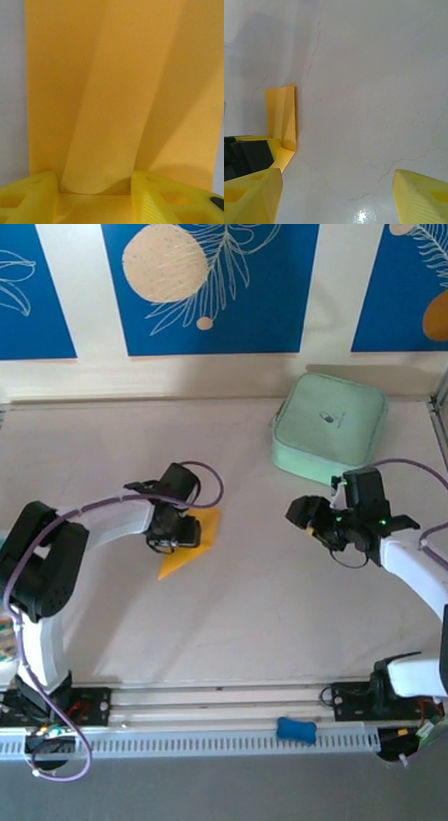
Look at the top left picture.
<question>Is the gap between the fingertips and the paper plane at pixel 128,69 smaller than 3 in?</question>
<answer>Yep</answer>
